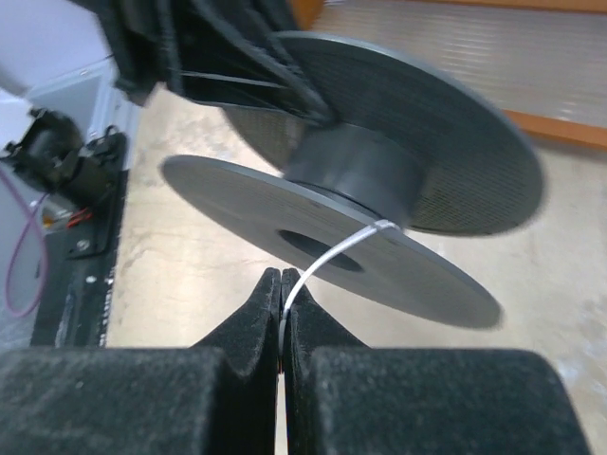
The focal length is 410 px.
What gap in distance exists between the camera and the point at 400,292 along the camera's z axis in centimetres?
21.7

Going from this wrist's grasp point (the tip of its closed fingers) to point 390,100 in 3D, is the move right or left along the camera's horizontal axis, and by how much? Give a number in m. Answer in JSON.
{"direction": "right", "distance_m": 0.046}

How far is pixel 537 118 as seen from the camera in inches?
16.24

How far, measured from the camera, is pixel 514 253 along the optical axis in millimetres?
384

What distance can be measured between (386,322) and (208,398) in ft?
1.228

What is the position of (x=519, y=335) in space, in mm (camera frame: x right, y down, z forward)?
(183, 92, 354)

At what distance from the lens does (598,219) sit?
14.82 inches

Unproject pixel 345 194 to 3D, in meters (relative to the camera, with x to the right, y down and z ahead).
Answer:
(0.021, -0.016, 0.207)

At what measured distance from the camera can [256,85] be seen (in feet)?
0.654

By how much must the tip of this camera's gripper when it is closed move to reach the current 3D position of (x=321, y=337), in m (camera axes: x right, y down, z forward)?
(0.012, 0.005, -0.064)

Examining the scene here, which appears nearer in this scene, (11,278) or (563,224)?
(563,224)

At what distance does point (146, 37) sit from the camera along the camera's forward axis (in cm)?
15.8

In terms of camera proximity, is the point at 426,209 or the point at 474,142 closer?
the point at 474,142

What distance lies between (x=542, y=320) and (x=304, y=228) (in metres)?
0.268

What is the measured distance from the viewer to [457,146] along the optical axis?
0.635 feet

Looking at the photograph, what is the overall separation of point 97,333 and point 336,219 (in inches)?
16.77

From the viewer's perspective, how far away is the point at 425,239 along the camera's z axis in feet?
1.366

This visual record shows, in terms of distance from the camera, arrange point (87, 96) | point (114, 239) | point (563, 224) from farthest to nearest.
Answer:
point (87, 96) → point (114, 239) → point (563, 224)

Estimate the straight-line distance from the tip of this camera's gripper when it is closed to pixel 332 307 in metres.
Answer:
0.273

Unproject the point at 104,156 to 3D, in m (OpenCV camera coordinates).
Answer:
(-0.292, -0.104, 0.593)

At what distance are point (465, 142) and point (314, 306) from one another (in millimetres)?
123

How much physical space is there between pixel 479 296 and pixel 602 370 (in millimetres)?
237

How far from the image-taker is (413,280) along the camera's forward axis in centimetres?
19.1

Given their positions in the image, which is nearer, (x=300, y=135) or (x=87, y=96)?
(x=300, y=135)

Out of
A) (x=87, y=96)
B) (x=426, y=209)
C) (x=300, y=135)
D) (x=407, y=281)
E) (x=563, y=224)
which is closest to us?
(x=407, y=281)

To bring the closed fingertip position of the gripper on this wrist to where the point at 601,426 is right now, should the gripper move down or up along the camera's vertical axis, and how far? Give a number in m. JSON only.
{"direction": "down", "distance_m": 0.131}

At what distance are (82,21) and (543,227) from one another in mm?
729
